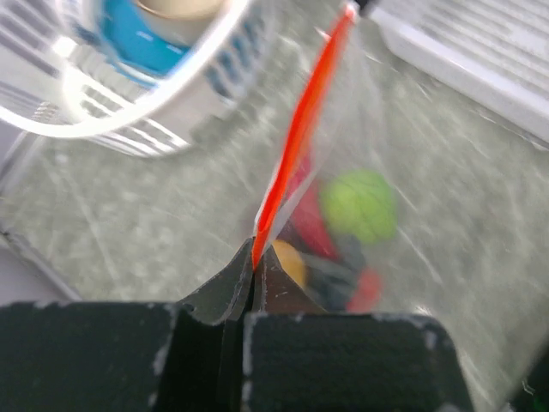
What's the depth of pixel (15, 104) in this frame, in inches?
Around 16.3 in.
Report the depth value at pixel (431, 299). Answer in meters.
It's roughly 0.386 m from the lens.
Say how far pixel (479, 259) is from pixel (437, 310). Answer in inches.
They're about 2.9 in apart.
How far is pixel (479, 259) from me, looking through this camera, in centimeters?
It's 38.2 cm away.
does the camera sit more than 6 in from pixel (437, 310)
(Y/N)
Y.
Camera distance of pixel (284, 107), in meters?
The depth is 0.460 m.
